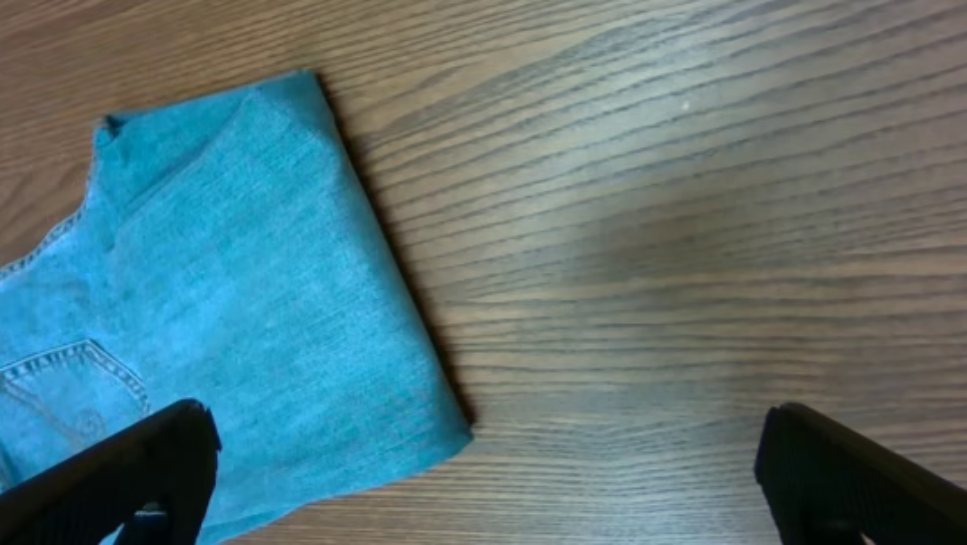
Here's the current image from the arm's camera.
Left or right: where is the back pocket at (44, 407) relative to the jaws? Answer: Left
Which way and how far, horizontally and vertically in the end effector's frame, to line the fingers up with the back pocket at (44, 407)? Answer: Left: 30 cm / down: 21 cm
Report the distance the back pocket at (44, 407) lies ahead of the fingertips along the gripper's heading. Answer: Approximately 23 cm
